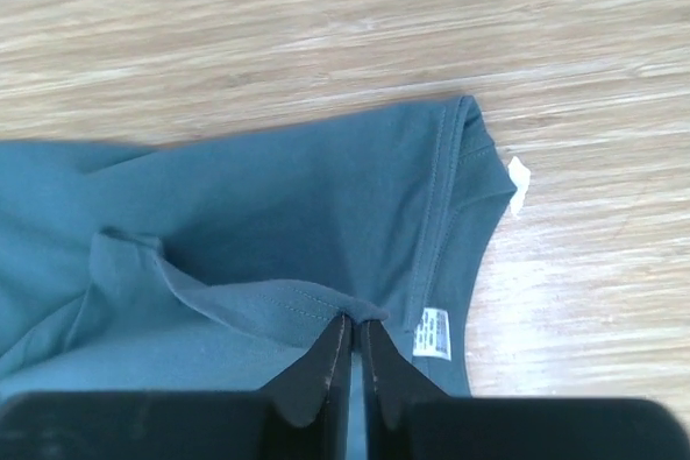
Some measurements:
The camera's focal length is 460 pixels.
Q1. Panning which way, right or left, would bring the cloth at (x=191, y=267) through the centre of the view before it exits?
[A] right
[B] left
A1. B

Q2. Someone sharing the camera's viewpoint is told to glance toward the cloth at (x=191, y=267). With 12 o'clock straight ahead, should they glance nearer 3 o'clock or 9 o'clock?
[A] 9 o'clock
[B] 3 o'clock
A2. A

